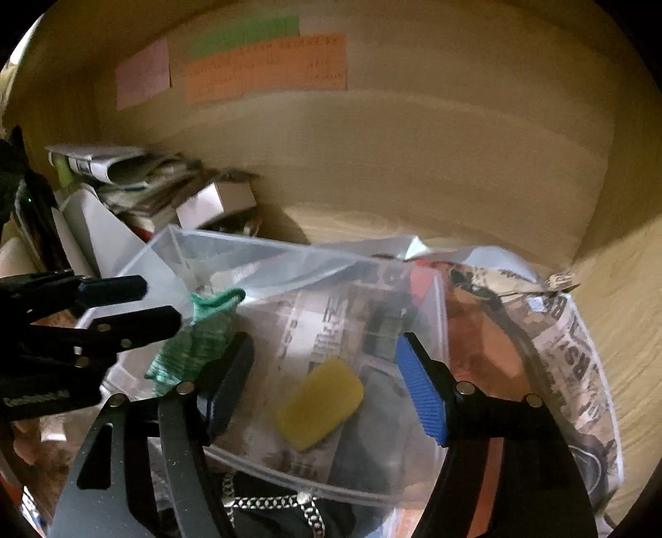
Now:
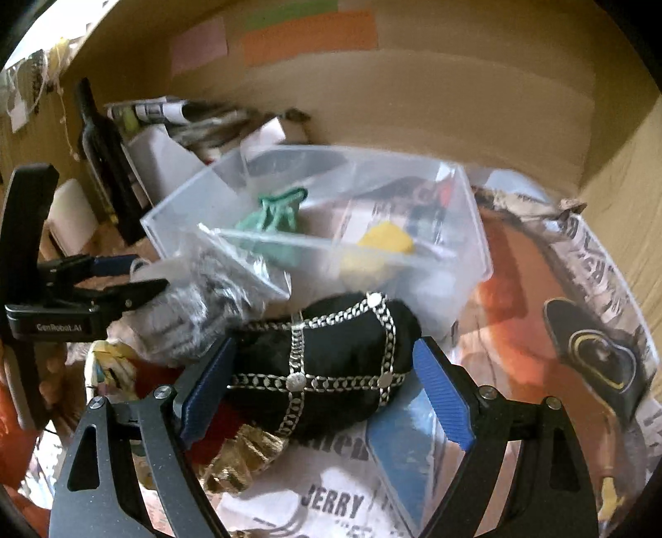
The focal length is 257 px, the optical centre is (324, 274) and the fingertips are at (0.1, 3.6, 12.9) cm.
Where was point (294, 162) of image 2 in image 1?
[235, 245]
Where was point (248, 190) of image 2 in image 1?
[184, 272]
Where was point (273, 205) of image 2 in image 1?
[204, 310]
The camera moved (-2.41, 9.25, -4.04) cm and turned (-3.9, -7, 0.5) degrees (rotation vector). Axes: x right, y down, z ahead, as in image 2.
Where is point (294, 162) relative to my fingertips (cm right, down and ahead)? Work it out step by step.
In image 1: (235, 245)
Lens distortion: too large to triangulate
Estimated depth ~ 27.9 cm
Right of the camera ~ -3.5 cm
Down from the camera ~ -13.2 cm
From the fingertips = (right, down, depth) - fingertips = (-3.5, -13.2, 27.9) - (0.1, 3.6, 12.9) = (-3.6, -16.8, 15.0) cm
Between the fingers? no
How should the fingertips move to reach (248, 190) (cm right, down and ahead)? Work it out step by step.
In image 1: (184, 272)
Lens distortion: too large to triangulate
Estimated depth ~ 30.6 cm
Right of the camera ~ -9.7 cm
Down from the camera ~ -10.9 cm
From the fingertips = (right, down, depth) - fingertips = (-9.7, -10.9, 30.6) - (0.1, 3.6, 12.9) = (-9.8, -14.5, 17.7) cm
Between the fingers? no
